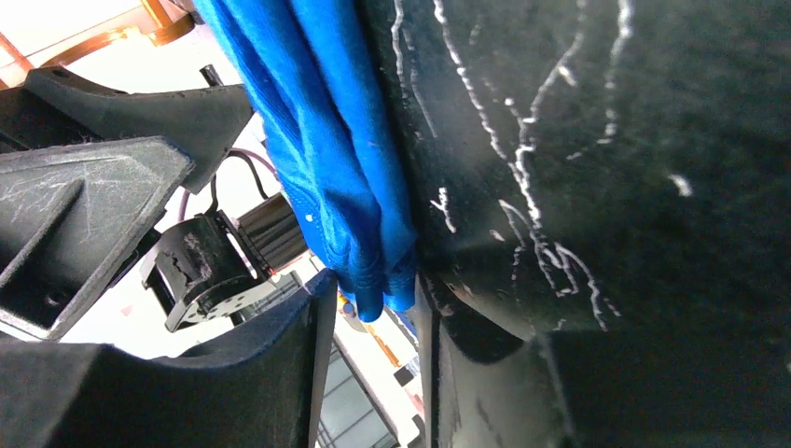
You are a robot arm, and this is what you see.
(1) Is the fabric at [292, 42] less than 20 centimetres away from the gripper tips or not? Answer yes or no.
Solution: Yes
